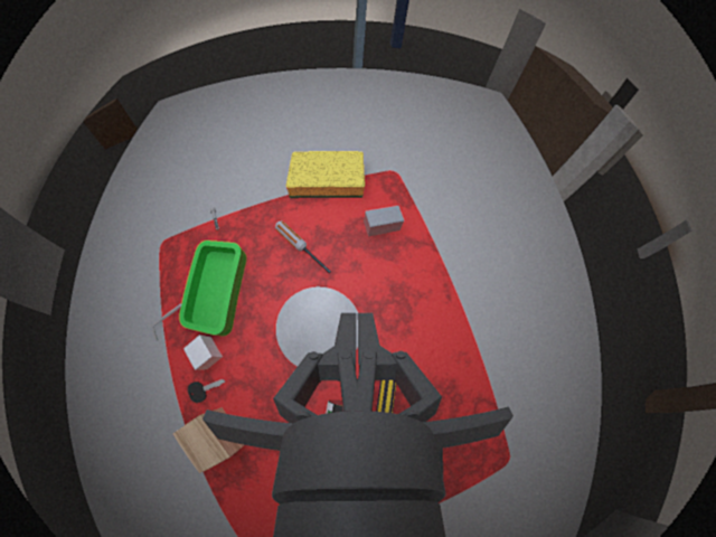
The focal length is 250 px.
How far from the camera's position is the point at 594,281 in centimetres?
123.9

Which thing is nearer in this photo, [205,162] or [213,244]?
[213,244]

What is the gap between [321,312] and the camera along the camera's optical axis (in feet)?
0.943

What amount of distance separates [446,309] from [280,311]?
205 mm

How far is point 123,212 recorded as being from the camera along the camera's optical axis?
32.7 centimetres

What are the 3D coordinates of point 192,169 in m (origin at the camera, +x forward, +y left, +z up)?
(0.360, 0.297, 0.178)

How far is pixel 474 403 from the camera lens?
260 mm

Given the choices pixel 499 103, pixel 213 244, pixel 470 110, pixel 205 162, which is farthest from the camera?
pixel 499 103

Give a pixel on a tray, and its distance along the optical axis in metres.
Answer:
(213, 288), 0.290 metres

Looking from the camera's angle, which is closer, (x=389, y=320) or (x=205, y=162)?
(x=389, y=320)

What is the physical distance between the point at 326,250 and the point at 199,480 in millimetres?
369

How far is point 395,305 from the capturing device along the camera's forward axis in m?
0.299

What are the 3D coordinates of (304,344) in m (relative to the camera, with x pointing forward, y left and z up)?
(0.274, 0.061, -0.086)

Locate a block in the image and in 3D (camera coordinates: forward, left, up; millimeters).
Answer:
(383, 220), at (305, -31, 59)

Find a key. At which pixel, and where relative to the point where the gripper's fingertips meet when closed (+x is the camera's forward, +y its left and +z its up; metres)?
[200,391], offset (0.091, 0.195, -0.120)

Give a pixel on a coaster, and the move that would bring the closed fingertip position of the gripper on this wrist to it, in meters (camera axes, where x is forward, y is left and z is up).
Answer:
(311,322), offset (0.130, 0.053, -0.031)

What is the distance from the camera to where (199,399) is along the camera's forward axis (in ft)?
0.786

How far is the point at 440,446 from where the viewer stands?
3.11 inches

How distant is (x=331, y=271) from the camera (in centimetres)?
30.9

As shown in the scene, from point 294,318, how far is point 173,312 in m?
0.179

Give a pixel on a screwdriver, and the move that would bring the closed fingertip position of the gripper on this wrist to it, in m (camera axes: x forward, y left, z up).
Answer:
[386,396], offset (0.093, -0.031, -0.106)

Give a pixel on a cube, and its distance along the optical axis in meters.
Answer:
[204,444], 0.182 meters

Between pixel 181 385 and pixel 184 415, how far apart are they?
1.64 inches
